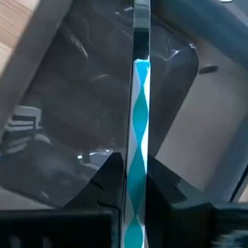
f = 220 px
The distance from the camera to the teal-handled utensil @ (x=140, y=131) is 7.8 cm.
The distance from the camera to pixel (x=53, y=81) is 17.2 cm.
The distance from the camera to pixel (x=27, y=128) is 17.0 cm.
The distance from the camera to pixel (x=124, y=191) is 7.1 cm.
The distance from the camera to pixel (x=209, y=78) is 20.9 cm.
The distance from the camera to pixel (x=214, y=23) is 20.3 cm.
